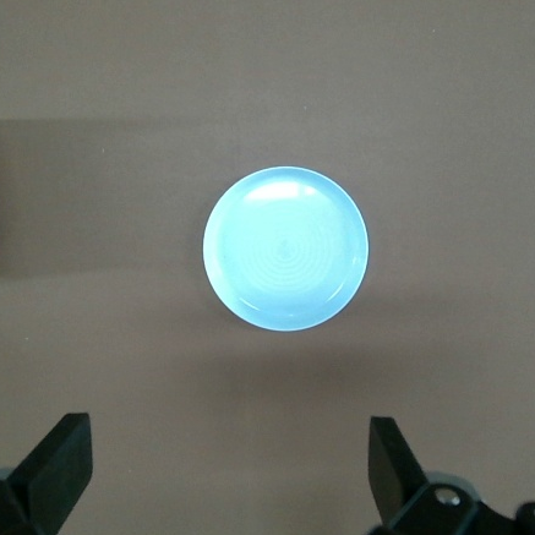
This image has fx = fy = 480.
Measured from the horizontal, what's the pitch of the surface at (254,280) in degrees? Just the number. 3
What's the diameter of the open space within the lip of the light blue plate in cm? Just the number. 17.2
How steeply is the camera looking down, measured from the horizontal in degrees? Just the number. 83
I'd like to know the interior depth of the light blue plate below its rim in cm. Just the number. 1.3
